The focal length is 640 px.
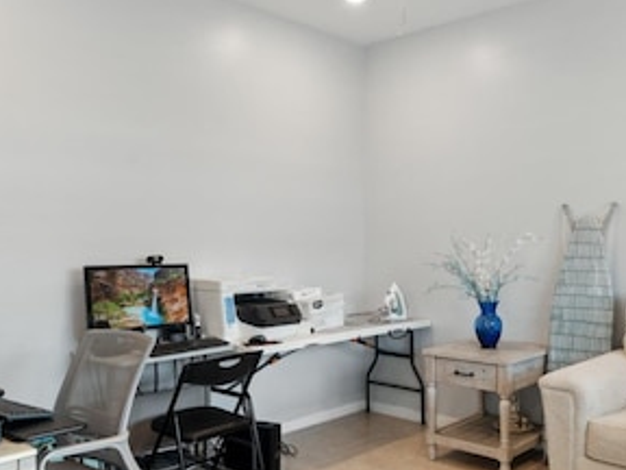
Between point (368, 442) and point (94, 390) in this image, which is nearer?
point (94, 390)

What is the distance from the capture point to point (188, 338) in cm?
350

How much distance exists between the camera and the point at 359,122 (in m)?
4.79

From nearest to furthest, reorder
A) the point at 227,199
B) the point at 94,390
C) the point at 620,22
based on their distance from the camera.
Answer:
the point at 94,390 → the point at 620,22 → the point at 227,199

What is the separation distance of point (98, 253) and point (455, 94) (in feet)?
7.94

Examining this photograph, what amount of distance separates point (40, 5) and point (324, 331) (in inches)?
88.0

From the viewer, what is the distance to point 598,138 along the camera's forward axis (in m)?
3.49

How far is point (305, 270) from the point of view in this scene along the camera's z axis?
4.42 metres

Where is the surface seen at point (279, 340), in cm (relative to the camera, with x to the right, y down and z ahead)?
(-17, 58, 355)

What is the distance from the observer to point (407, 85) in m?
4.53

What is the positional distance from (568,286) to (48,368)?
272 centimetres

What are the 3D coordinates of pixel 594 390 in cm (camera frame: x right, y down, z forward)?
(122, 68, 263)

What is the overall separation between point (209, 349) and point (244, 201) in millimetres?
1159

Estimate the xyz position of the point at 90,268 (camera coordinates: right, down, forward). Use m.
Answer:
(-1.06, 0.17, 3.30)

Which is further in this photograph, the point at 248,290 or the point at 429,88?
the point at 429,88

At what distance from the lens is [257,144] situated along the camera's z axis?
4.17 metres

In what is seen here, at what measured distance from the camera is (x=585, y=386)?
2.60m

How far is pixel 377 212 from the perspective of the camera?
15.5 ft

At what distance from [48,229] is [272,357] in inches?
50.0

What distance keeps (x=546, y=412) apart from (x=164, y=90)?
8.66 ft

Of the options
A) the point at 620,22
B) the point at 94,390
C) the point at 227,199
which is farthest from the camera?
the point at 227,199

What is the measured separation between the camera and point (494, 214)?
3991 mm

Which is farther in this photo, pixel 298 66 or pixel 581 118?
pixel 298 66
